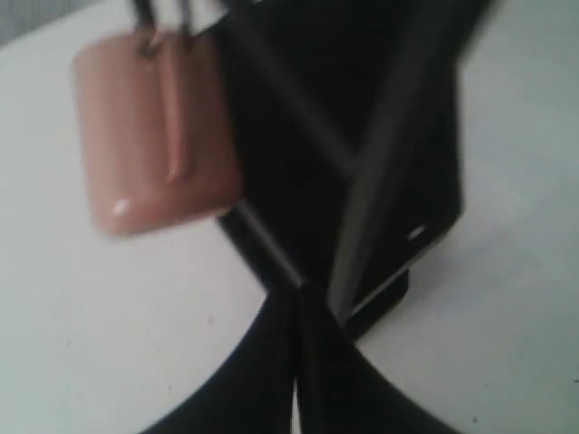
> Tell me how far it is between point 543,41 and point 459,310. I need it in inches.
15.7 in
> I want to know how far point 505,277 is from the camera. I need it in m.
0.451 m
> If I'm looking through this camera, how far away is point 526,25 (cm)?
60.8 cm
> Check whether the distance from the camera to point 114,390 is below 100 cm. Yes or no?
Yes
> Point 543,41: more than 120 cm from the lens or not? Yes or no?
No
